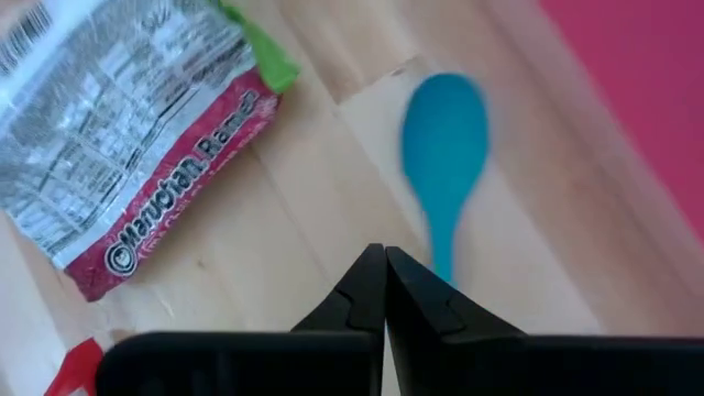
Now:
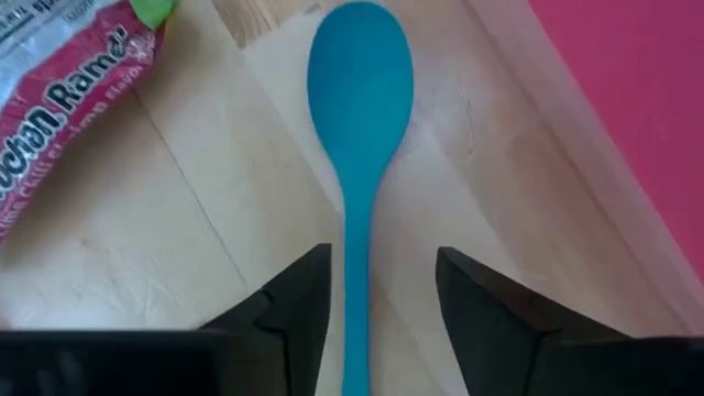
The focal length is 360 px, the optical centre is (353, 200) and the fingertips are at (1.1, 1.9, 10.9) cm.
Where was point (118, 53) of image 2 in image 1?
[246, 111]
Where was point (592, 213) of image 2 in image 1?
[642, 244]
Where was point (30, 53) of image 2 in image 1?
[186, 115]
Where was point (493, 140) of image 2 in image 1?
[555, 182]
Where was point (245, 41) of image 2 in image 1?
[341, 97]
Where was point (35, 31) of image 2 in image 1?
[191, 98]
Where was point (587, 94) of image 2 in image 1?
[637, 144]
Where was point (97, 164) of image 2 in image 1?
[215, 198]
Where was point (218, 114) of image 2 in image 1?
[318, 157]
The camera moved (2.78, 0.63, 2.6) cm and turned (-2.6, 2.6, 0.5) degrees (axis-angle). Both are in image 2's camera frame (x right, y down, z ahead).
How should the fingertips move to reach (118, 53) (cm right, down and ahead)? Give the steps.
Match in image 1: (246, 111)
Lens distortion: small
Corrected for the turn = (246, 111) rotated by (2.6, -2.6, -0.5) degrees = (226, 93)
Shift in x = 226 - 118 = 108 px
Pixels from centre = 226 - 353 = -127 px
Depth = (focal length * move right - pixels from centre * move ahead) / shift = (360 * 2.78 - (-127) * 2.6) / 108 = (1000.8 - (-330.2)) / 108 = 1331 / 108 = 12.3 cm
Right of the camera = (x - centre x) * depth / focal length = (118 - 353) * 12.3 / 360 = -8.0 cm
Down from the camera = (y - centre y) * depth / focal length = (53 - 200) * 12.3 / 360 = -5.0 cm
Offset = (right, down, depth) - fingertips = (-8.0, -5.0, 12.3) - (1.1, 1.9, 10.9) = (-9.1, -6.9, 1.4) cm
Between the fingers? no
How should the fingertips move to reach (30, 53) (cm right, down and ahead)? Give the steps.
Match in image 1: (186, 115)
Lens distortion: small
Corrected for the turn = (186, 115) rotated by (2.6, -2.6, -0.5) degrees = (163, 97)
Shift in x = 163 - 30 = 133 px
Pixels from centre = 163 - 353 = -190 px
Depth = (focal length * move right - pixels from centre * move ahead) / shift = (360 * 2.78 - (-190) * 2.6) / 133 = (1000.8 - (-494)) / 133 = 1494.8 / 133 = 11.2 cm
Right of the camera: about -10.2 cm
Down from the camera: about -4.6 cm
Offset = (right, down, depth) - fingertips = (-10.2, -4.6, 11.2) - (1.1, 1.9, 10.9) = (-11.3, -6.5, 0.3) cm
Between the fingers? no
